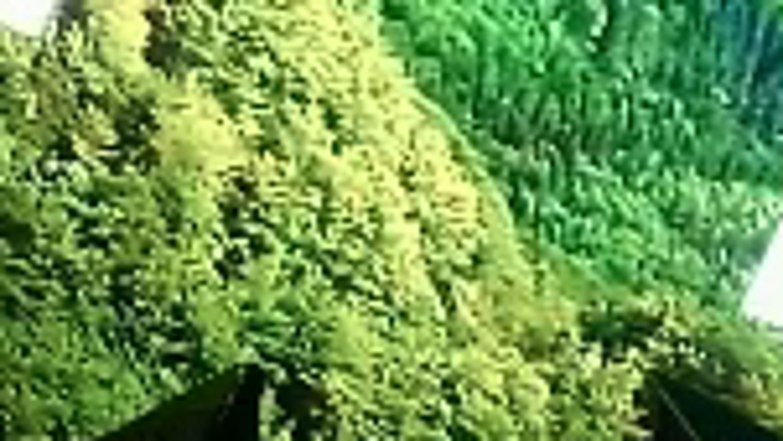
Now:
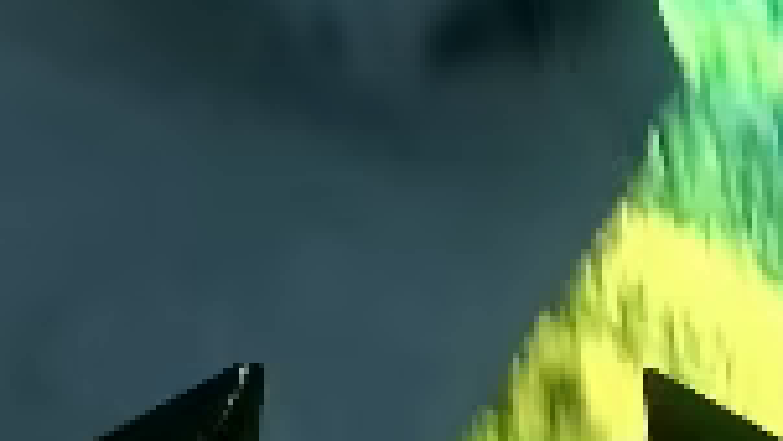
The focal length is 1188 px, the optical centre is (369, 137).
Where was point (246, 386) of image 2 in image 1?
on the gripper
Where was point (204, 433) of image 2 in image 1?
on the gripper
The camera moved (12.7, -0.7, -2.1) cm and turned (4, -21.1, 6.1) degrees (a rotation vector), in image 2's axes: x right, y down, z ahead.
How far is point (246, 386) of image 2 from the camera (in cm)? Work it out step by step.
Same point in image 1: it moves with the camera, so can't triangulate
Depth by eye ~ 18.5 cm
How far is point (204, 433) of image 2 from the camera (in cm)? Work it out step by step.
Same point in image 1: it moves with the camera, so can't triangulate
Depth by eye ~ 16.3 cm
